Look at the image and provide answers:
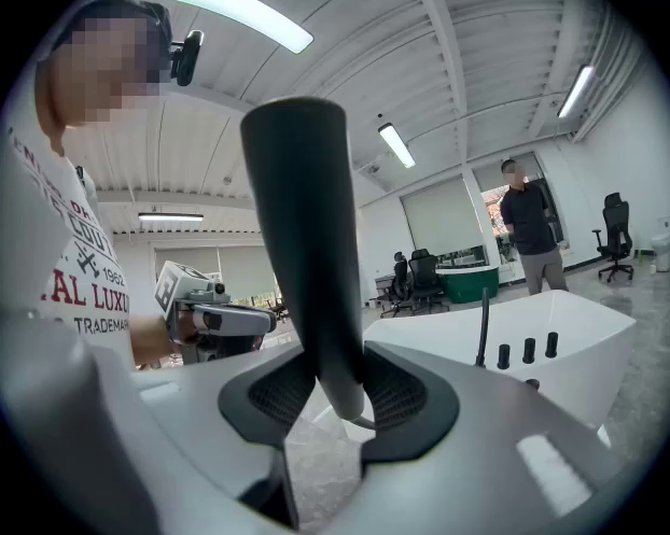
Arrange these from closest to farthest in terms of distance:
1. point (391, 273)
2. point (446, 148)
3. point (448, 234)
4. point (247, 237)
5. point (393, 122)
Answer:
1. point (393, 122)
2. point (446, 148)
3. point (448, 234)
4. point (391, 273)
5. point (247, 237)

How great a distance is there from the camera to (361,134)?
1.827m

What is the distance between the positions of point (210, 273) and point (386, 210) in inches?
197.04

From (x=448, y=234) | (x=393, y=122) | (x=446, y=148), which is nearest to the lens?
(x=393, y=122)

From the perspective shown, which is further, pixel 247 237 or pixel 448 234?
pixel 247 237

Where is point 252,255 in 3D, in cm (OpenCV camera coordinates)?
(-259.3, -36.1, 477.2)

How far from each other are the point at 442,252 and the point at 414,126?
2.591m

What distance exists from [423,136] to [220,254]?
17.612ft

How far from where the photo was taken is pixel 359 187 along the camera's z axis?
10.609ft

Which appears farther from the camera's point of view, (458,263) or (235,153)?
(458,263)

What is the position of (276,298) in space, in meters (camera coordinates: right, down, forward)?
(-1.902, 1.017, 5.039)

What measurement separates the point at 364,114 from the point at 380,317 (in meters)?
3.317

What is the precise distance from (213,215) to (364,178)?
334.3 cm

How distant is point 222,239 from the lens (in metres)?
4.004

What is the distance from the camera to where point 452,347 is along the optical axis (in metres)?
0.882

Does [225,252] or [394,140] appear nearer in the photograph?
[394,140]

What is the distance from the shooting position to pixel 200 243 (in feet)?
11.857

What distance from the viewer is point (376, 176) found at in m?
2.986

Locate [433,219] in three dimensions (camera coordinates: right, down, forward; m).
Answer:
(2.213, -1.084, 3.182)

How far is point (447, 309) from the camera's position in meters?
2.341

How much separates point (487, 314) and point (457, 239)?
3.401 m

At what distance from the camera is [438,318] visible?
1.068 m

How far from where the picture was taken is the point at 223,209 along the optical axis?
2.725 metres
